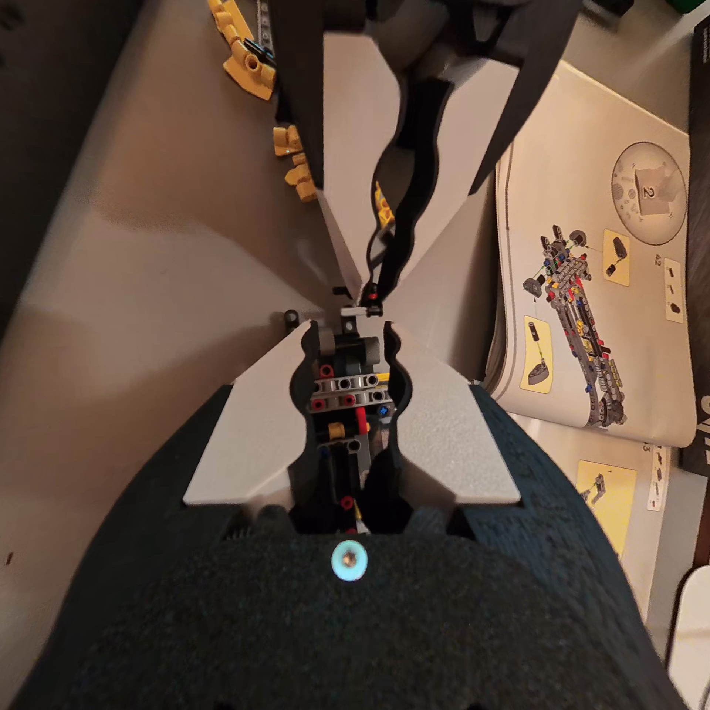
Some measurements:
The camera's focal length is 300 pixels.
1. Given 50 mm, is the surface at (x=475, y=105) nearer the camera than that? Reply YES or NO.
NO
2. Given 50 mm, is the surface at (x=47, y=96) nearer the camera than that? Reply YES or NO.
NO
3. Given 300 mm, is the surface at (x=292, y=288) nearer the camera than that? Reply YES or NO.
YES
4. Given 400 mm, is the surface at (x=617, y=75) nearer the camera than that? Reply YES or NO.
YES
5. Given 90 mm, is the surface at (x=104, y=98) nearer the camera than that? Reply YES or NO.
NO
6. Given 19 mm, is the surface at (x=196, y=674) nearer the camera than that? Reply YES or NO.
NO
